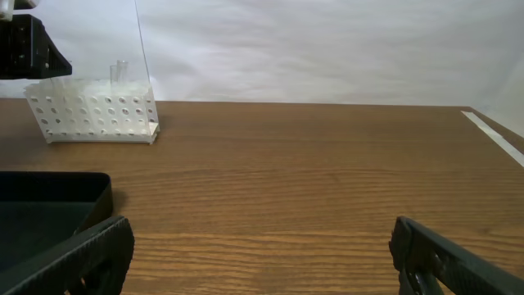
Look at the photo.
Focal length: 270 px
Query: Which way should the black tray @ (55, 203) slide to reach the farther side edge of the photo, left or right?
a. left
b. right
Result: b
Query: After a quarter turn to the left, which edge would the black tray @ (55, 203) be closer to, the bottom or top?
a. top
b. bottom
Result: b
